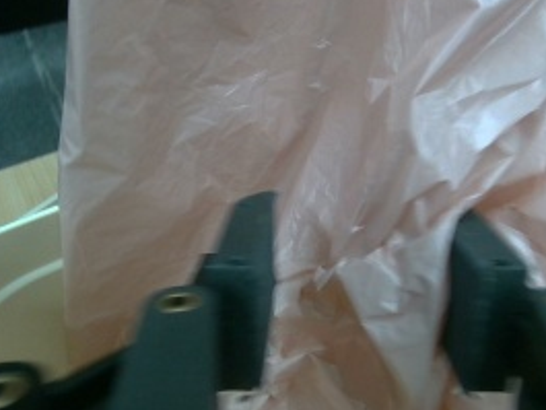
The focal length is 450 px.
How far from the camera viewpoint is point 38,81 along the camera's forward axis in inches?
55.97

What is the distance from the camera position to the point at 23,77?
143.1 centimetres

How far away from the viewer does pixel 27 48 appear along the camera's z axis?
150.6cm

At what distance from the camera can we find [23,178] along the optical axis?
0.495 m

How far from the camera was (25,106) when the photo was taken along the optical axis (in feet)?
4.474

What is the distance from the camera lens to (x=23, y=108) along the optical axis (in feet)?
4.461
